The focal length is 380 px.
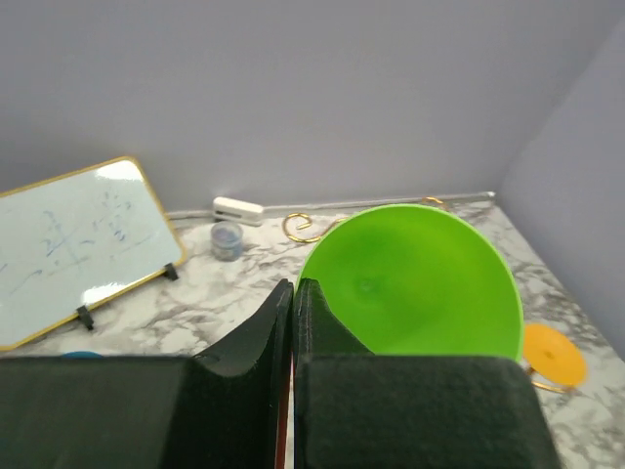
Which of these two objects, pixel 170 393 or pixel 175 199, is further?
pixel 175 199

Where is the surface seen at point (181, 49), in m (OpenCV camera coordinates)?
(-0.196, -0.276, 0.552)

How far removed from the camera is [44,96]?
21.48 inches

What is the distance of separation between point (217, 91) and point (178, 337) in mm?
403

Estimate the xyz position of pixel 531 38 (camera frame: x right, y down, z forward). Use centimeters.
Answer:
(40.8, -38.0, 71.6)

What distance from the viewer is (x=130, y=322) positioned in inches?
24.23

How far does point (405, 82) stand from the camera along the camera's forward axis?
2.335 feet

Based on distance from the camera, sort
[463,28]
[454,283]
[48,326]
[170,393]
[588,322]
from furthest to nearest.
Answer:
[588,322], [463,28], [48,326], [454,283], [170,393]

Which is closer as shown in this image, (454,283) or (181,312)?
(454,283)

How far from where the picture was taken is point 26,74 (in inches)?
20.36

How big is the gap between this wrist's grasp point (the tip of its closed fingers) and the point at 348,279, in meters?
0.053

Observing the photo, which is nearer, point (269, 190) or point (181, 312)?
point (181, 312)

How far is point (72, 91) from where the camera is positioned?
55.2cm

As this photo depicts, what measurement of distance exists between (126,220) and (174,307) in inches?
6.60

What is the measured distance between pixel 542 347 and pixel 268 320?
16.58 inches

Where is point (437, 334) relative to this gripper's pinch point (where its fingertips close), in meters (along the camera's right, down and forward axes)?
(0.064, 0.026, 0.029)

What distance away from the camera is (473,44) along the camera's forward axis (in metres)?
0.689

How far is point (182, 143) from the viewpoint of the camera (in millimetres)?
676

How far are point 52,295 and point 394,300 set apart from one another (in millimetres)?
572

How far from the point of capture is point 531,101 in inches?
33.36

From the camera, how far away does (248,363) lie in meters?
0.069

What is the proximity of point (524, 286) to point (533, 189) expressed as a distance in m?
0.278

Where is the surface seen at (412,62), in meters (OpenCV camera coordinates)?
(0.173, -0.318, 0.683)

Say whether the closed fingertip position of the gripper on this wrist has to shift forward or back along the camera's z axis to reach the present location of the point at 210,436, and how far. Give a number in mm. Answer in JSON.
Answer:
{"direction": "back", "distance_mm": 111}

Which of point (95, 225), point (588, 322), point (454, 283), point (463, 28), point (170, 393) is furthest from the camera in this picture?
point (588, 322)

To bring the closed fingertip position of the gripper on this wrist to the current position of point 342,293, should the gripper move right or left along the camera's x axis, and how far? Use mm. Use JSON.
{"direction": "right", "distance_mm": 21}

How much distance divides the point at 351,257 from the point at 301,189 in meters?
0.673
